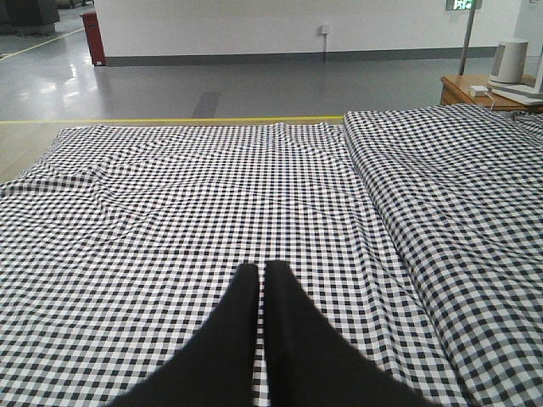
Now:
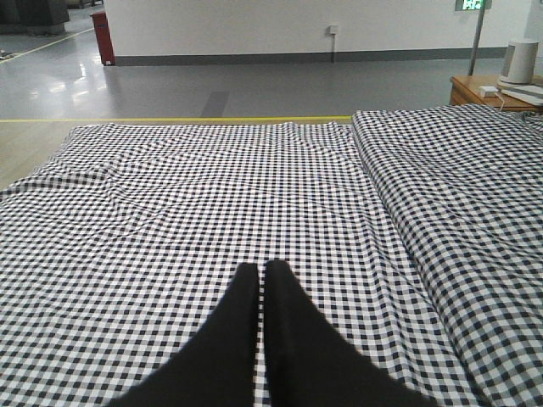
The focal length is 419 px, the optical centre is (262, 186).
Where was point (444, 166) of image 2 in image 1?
[434, 166]
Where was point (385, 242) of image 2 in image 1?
[376, 244]
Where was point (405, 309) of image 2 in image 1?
[395, 312]
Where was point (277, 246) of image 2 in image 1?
[268, 249]
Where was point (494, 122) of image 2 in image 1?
[484, 122]
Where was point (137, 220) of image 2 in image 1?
[125, 224]
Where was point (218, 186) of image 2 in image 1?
[208, 189]
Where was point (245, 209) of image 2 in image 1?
[235, 211]
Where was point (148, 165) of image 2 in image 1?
[137, 167]
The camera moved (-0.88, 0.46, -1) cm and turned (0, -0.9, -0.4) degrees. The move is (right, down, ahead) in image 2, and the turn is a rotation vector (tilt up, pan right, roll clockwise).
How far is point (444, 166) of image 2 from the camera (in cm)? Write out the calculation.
In image 1: (434, 166)
Lens distortion: small
Without the rotation = (434, 166) rotated by (0, 0.9, 0.4) degrees = (442, 167)
Shift in x = 442 - 444 = -2 px, too small to triangulate
Depth ≈ 102.7 cm
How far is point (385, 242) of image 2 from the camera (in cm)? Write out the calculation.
In image 1: (376, 244)
Lens distortion: small
Without the rotation = (376, 244) rotated by (0, 0.9, 0.4) degrees = (383, 245)
Shift in y = 245 - 242 = 3 px, too small to triangulate
Depth ≈ 86.2 cm
